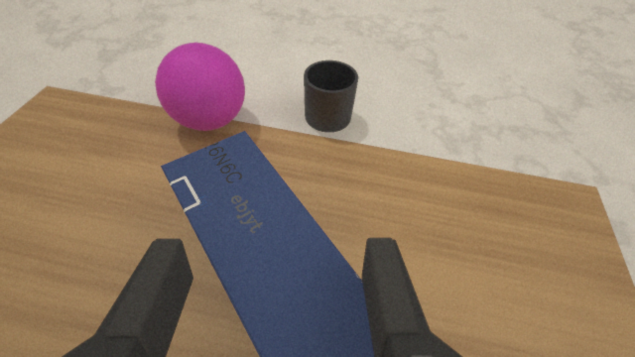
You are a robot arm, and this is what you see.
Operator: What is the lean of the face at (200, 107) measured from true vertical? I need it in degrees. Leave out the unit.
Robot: 12
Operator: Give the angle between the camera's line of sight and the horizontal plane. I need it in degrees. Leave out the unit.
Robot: 52
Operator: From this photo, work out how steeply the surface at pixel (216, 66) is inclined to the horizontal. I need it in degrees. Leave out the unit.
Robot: 39
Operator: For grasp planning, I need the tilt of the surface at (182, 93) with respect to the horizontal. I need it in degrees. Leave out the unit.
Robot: 62
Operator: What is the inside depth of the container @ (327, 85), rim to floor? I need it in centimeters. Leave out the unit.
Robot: 3.3
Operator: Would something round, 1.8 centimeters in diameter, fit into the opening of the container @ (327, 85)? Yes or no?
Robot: yes
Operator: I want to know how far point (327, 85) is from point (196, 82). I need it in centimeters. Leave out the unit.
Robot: 9.7
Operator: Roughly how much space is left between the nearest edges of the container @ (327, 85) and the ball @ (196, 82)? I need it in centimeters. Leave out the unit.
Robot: 4.0
